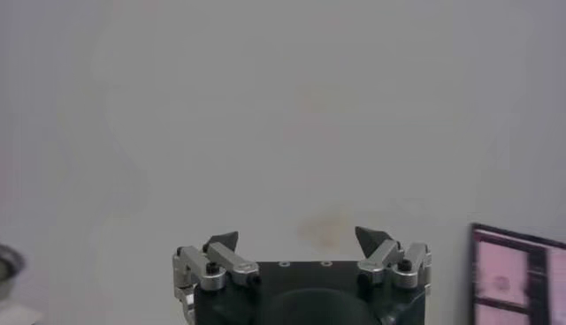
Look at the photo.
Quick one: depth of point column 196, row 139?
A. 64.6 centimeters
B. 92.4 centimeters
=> A.
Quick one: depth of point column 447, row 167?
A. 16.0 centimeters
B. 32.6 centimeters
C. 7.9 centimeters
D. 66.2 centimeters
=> D.
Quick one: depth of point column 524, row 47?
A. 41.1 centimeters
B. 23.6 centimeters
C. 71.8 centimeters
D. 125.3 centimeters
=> C.
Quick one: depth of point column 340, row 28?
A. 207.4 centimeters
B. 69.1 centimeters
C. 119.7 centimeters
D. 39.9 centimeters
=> B.
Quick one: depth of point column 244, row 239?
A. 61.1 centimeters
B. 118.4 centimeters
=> A.
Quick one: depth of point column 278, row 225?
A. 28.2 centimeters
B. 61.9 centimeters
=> B.
